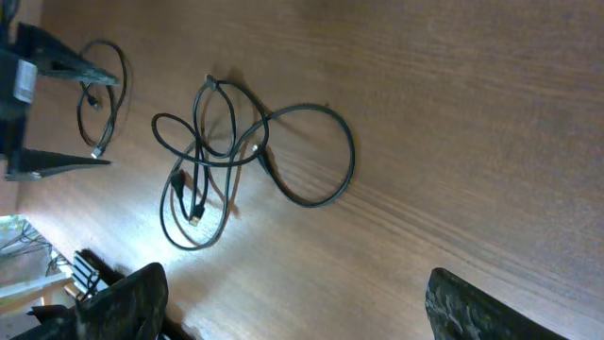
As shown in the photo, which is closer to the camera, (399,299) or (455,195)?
(455,195)

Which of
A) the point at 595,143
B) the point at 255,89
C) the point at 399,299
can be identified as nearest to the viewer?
the point at 595,143

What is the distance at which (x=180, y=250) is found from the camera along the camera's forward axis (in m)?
0.516

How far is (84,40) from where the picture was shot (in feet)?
2.140

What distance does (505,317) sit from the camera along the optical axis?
0.209ft

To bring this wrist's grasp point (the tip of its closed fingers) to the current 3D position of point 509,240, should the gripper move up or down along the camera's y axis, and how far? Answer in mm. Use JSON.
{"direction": "down", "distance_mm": 33}

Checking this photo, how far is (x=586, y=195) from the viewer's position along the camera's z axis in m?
0.265

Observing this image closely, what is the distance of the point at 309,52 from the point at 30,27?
0.282 m

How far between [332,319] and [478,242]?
0.197 m

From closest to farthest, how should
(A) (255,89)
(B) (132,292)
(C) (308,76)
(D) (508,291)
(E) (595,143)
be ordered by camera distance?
1. (B) (132,292)
2. (E) (595,143)
3. (D) (508,291)
4. (C) (308,76)
5. (A) (255,89)

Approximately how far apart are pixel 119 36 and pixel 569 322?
78.0cm

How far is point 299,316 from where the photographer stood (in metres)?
0.406

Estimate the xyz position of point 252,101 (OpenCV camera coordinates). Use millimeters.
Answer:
(-67, -96, 435)

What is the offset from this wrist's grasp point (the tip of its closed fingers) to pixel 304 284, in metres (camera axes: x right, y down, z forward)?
(0.007, 0.116, 0.307)

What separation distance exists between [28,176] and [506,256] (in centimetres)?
44.9

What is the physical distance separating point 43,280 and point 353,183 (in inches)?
117.15

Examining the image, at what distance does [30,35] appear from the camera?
27.3cm

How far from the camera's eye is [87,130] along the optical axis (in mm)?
651

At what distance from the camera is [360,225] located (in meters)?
0.363

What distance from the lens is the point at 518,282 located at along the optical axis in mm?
289

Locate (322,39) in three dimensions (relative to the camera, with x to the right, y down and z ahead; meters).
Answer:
(0.029, -0.164, 0.384)

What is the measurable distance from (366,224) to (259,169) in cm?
16.7

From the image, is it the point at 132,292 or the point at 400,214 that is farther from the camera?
the point at 400,214

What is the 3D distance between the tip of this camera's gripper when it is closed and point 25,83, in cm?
25.9

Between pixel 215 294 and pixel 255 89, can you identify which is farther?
pixel 215 294

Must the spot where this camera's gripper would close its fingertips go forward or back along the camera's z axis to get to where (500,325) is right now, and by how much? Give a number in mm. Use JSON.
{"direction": "back", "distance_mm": 32}

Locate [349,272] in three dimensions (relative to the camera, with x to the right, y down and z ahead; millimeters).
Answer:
(61, 125, 372)
